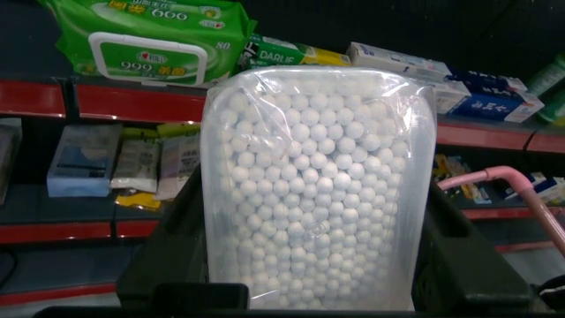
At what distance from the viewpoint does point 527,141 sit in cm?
62.3

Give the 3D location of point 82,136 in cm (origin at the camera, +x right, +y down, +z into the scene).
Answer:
(-46.3, -5.6, 69.9)

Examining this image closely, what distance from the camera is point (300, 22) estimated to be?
600mm

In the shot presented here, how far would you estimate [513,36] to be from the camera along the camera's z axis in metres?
0.76

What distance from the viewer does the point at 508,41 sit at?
76.5 cm

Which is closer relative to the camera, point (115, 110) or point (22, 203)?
point (115, 110)

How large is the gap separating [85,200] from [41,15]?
0.41 m

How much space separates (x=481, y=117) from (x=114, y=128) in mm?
833

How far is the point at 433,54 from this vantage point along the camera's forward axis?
29.12 inches

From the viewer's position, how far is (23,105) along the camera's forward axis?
34.0 cm

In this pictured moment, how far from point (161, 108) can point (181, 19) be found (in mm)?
116

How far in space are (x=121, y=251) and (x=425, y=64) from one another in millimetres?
996

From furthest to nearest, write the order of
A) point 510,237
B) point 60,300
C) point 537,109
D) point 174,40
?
point 510,237 → point 60,300 → point 537,109 → point 174,40

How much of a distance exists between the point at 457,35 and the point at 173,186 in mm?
786

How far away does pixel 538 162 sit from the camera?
1.03 metres

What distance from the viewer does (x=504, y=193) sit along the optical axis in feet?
3.44

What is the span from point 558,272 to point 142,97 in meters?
2.12

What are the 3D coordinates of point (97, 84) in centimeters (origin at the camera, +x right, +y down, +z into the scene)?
(-21.2, -8.9, 34.6)

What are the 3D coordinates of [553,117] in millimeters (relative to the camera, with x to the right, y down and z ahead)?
(622, -94, 647)

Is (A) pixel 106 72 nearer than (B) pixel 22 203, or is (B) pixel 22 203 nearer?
(A) pixel 106 72

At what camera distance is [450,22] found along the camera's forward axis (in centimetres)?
68.8

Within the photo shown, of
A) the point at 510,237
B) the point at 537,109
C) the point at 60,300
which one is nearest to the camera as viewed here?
the point at 537,109
